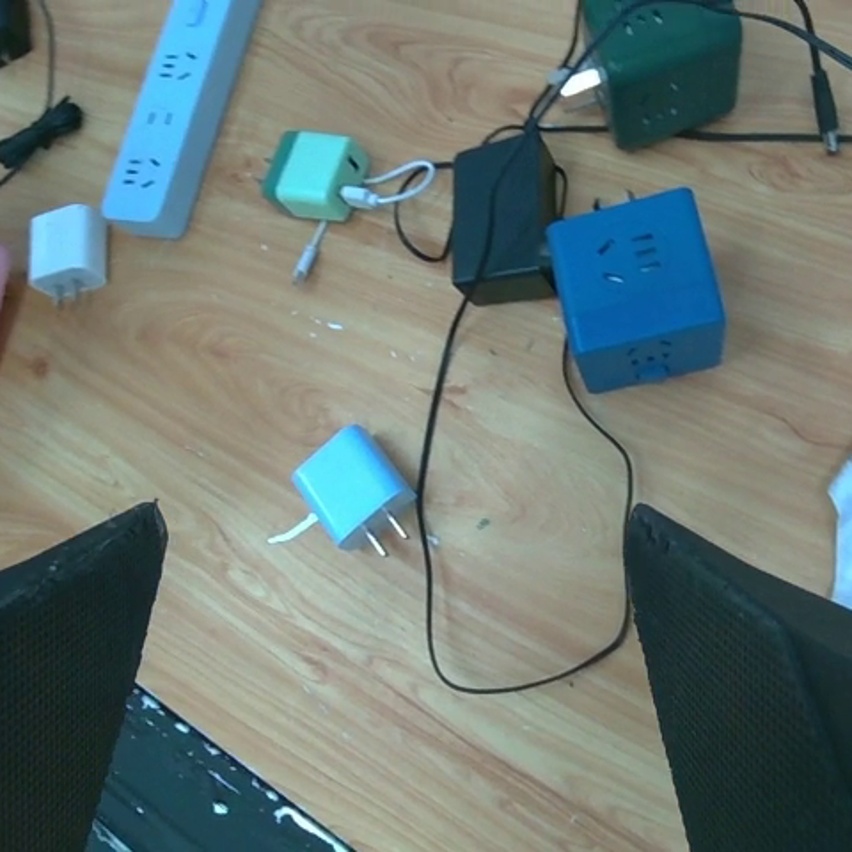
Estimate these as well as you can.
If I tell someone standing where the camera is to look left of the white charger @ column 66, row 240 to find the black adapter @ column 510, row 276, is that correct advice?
no
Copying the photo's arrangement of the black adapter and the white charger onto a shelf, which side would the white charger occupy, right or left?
left
